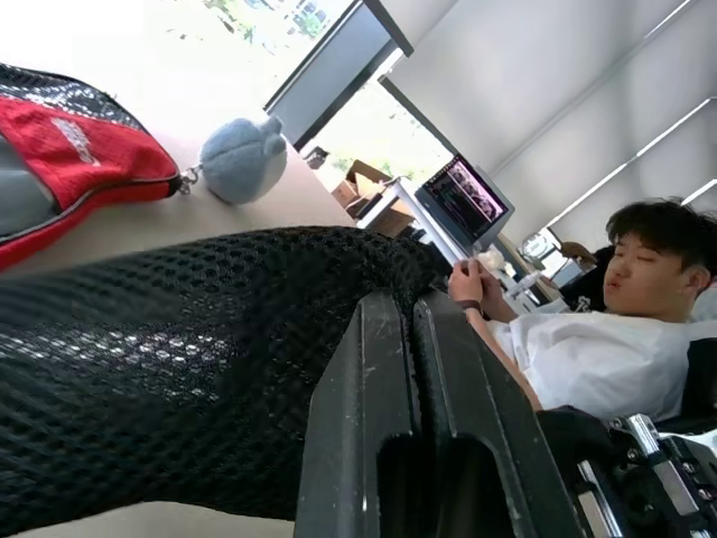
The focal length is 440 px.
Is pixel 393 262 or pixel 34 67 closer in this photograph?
pixel 393 262

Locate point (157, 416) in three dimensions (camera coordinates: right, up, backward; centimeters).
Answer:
(-5.2, -3.7, -11.2)

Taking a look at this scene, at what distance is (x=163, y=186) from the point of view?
31.1 cm

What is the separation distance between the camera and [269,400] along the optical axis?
0.357 feet

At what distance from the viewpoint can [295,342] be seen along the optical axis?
0.111m

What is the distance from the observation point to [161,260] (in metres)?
0.131

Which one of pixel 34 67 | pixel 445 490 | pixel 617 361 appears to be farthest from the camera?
pixel 617 361

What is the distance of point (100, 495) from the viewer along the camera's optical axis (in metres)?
0.108

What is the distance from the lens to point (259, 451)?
105 millimetres

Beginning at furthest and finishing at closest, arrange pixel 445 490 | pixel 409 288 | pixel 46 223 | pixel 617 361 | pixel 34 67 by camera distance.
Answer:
pixel 617 361
pixel 34 67
pixel 46 223
pixel 409 288
pixel 445 490

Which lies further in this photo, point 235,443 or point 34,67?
point 34,67

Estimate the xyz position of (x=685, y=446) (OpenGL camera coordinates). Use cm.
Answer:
(14.1, -7.6, -18.9)

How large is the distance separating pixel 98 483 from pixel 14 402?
0.104ft

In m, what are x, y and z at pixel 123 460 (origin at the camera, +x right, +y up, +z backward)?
(-0.059, -0.047, -0.109)

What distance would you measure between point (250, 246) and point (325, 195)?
1.761 ft

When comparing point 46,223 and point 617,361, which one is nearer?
point 46,223

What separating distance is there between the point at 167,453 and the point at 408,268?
0.075 meters

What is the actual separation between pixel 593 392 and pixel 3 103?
84.5cm

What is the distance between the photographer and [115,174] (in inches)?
10.71

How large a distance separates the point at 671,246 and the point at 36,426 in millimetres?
1016

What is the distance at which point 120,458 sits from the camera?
109 millimetres

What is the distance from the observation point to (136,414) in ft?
0.370
